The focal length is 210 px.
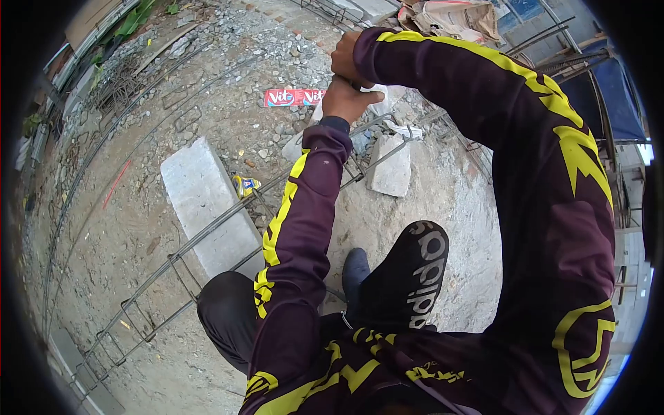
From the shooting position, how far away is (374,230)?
74.5cm

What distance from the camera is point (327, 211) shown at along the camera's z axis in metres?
0.296

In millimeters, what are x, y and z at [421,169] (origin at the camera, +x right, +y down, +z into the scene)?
(339, -168, 769)

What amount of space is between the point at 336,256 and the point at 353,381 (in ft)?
1.692

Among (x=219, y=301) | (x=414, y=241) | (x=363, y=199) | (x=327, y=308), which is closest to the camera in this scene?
(x=219, y=301)

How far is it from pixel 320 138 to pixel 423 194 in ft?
1.994

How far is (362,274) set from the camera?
69.1 cm

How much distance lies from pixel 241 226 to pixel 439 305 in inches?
34.71

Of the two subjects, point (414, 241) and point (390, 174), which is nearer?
point (414, 241)

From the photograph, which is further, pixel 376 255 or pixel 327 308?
pixel 376 255

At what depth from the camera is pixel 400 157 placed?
704mm

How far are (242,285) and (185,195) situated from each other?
0.897 feet

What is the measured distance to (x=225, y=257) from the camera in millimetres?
418

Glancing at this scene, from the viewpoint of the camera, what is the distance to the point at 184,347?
0.503 meters

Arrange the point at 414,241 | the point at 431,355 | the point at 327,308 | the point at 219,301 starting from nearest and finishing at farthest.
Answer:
the point at 431,355 → the point at 219,301 → the point at 414,241 → the point at 327,308

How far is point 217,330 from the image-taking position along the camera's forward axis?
0.885 ft

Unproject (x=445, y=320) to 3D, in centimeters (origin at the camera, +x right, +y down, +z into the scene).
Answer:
(52.5, 51.0, 81.5)

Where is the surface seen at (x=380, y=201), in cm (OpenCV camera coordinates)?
(16.2, -4.2, 75.0)

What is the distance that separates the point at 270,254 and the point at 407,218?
2.009 feet

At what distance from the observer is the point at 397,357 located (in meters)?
0.184

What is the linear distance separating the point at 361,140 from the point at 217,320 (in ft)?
2.312

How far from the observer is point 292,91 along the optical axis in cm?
67.8

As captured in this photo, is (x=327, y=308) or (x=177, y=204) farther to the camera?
(x=327, y=308)
